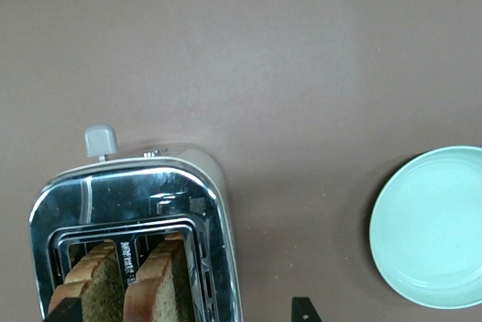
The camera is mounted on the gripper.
What translation, sideways and vertical only, points the jaws at the toaster?
left: 4.8 centimeters and up: 3.3 centimeters

I want to know the distance between the gripper fingertips and the blue plate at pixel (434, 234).
about 39.7 centimeters

Forward distance along the gripper's axis, fingertips to the toaster?
about 9.8 centimeters

